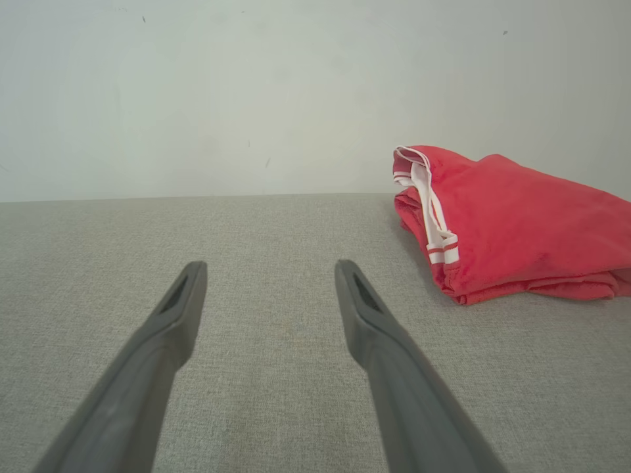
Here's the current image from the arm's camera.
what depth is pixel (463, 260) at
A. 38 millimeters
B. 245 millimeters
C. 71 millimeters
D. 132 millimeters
B
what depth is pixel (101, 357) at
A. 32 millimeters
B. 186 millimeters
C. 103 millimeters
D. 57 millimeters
B
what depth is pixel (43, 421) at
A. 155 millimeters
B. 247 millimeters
A
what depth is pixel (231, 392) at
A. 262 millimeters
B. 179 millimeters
B
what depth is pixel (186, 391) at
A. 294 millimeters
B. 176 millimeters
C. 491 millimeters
B
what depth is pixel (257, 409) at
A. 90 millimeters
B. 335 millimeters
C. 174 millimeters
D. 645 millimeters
C
